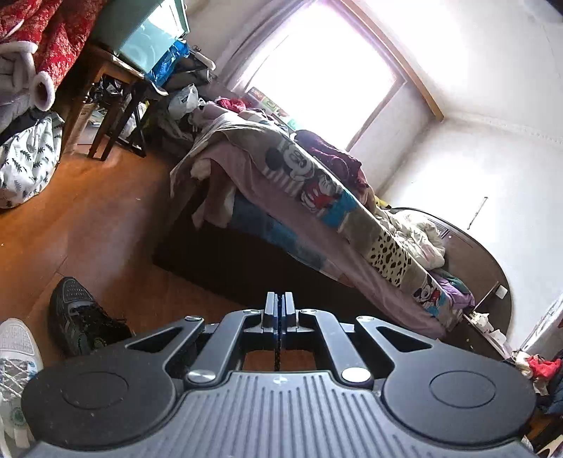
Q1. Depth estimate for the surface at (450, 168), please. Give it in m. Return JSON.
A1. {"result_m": 2.33}

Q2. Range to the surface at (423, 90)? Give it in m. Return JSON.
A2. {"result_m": 2.53}

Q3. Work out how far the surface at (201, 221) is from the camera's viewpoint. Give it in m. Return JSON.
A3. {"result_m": 0.66}

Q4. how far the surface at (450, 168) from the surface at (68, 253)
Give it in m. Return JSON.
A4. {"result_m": 3.07}

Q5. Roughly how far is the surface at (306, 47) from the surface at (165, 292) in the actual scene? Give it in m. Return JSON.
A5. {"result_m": 2.66}

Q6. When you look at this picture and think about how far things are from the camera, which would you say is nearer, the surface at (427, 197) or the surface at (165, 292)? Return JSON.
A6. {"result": "surface at (165, 292)"}

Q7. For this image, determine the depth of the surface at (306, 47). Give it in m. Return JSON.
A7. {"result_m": 2.19}

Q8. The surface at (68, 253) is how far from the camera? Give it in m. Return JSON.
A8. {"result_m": 0.47}

